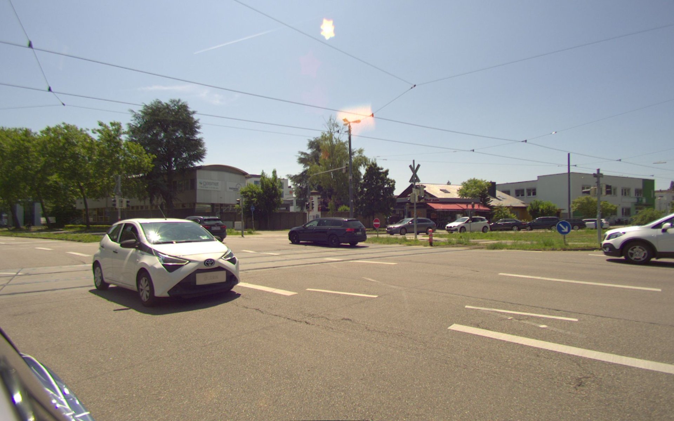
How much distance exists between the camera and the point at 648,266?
9399mm

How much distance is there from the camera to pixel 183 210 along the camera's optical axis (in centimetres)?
6110

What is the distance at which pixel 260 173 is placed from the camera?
46.4 m

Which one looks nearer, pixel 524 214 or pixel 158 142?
pixel 158 142

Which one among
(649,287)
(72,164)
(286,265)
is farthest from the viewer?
(72,164)

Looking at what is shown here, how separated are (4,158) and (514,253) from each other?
69121 millimetres

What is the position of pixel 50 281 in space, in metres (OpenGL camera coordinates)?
(-6.95, -1.73, -8.66)

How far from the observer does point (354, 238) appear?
16561 millimetres

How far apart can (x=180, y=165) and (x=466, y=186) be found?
135 feet

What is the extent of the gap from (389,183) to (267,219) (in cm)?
1648

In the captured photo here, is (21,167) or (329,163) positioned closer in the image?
(329,163)

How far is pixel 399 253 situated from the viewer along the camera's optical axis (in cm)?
1410

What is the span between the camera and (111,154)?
39319 millimetres

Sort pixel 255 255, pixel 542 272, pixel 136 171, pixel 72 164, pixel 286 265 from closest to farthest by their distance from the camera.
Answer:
1. pixel 542 272
2. pixel 286 265
3. pixel 255 255
4. pixel 136 171
5. pixel 72 164

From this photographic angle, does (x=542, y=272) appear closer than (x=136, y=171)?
Yes

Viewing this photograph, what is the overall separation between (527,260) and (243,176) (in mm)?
52231

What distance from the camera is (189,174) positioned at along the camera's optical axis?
51656mm

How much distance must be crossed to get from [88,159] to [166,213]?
40.6 ft

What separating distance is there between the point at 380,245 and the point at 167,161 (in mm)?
39398

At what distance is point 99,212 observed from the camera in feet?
220

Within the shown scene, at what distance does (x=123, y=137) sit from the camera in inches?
1653

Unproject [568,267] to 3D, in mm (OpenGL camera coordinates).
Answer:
(6252, -1480, -9243)

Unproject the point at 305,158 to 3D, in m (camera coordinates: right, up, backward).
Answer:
(-5.35, 10.09, -71.32)
